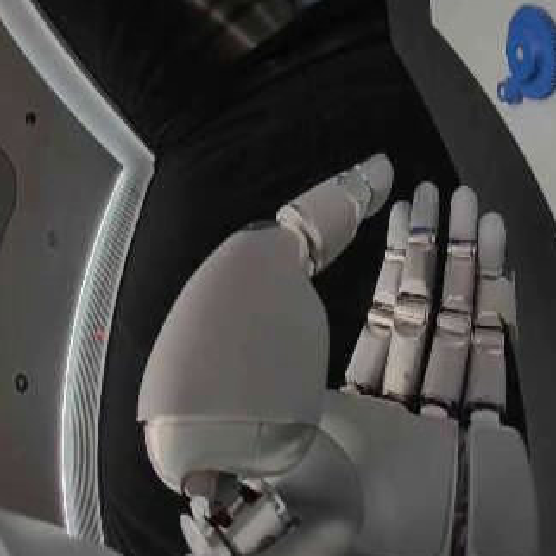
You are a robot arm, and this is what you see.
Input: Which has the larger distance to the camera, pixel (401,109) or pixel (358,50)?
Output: pixel (358,50)
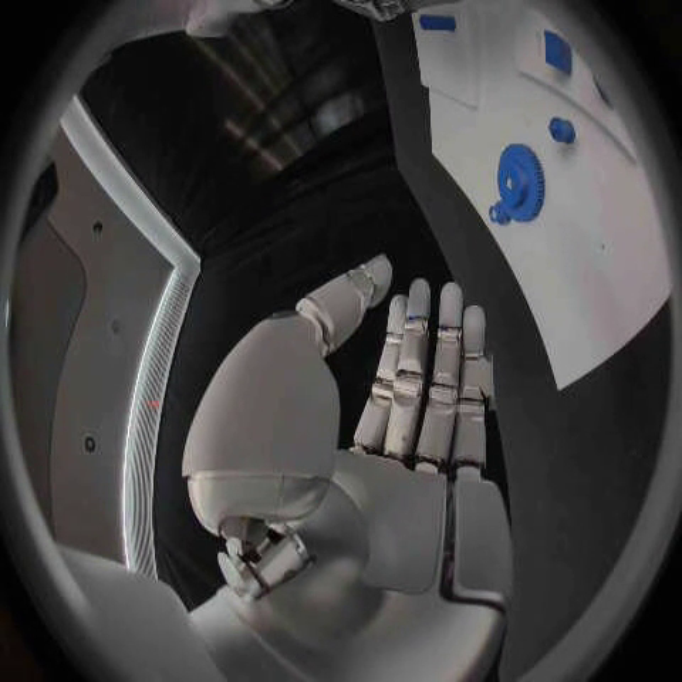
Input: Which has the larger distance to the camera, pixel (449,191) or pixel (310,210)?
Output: pixel (310,210)
